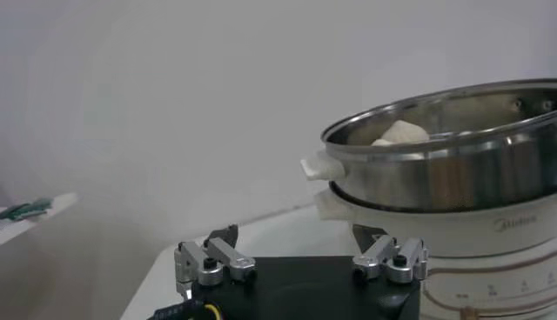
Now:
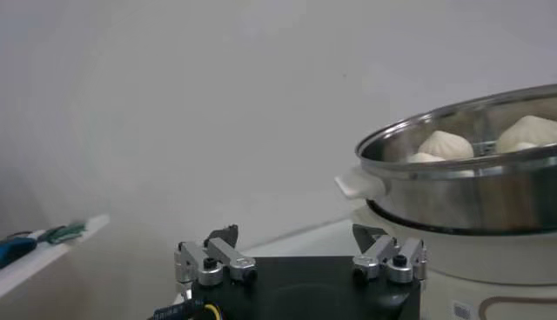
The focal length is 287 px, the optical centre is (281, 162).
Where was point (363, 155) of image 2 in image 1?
[328, 140]
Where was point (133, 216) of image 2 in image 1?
[102, 197]
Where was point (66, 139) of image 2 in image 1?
[29, 114]
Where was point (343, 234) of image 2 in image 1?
[311, 218]
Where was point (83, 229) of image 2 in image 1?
[49, 206]
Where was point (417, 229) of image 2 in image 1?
[370, 208]
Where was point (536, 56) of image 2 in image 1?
[494, 57]
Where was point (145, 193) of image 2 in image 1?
[115, 173]
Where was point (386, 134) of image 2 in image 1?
[352, 122]
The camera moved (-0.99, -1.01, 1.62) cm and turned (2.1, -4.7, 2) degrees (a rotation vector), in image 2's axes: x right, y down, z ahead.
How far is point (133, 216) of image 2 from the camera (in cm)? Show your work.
Same point in image 1: (102, 197)
Lens distortion: small
With the camera's turn undone = (102, 197) rotated by (-2.1, 4.7, -2) degrees = (134, 211)
Disparity in y = 211 - 216 = -5 px, too small to triangulate
Estimated depth ≈ 68.7 cm
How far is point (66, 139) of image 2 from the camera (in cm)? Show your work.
Same point in image 1: (29, 114)
Lens distortion: small
With the camera's turn undone = (29, 114) rotated by (-2.1, 4.7, -2) degrees = (68, 135)
Disparity in y = 135 - 139 = -4 px, too small to triangulate
Estimated depth ≈ 64.3 cm
